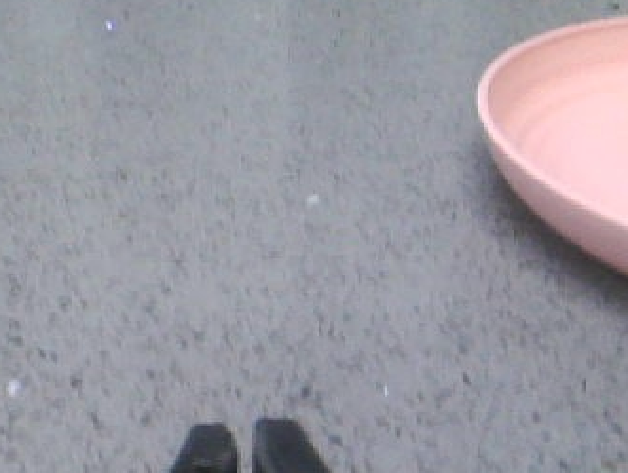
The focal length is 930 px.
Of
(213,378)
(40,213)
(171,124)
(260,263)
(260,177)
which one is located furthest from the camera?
(171,124)

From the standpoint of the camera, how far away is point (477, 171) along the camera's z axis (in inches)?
12.97

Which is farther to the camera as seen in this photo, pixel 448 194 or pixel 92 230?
pixel 448 194

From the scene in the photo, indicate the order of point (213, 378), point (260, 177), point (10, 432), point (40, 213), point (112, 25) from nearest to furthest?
1. point (10, 432)
2. point (213, 378)
3. point (40, 213)
4. point (260, 177)
5. point (112, 25)

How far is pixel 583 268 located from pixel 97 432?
0.484 ft

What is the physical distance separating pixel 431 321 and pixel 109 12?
30.8cm

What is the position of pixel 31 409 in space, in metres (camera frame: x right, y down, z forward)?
(-0.066, 0.040, 0.214)

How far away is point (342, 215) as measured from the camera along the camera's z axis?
11.83 inches

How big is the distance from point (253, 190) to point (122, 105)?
0.094 meters

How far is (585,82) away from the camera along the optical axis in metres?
0.364

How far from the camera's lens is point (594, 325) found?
9.91 inches

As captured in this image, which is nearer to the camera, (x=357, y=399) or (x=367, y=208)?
(x=357, y=399)

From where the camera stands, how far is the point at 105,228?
289 millimetres

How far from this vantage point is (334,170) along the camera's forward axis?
1.079 feet

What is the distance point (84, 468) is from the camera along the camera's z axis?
0.648 ft

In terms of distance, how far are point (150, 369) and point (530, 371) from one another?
0.093 meters

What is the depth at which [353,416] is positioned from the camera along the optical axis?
21.6cm

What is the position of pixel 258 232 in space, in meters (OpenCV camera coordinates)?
(-0.017, -0.001, 0.290)

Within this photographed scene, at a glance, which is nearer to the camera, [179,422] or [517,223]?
[179,422]

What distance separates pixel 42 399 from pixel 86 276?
0.056 metres

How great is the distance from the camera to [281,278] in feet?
0.877

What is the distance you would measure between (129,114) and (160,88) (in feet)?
0.098

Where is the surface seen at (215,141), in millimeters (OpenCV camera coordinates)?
(-37, -35, 348)
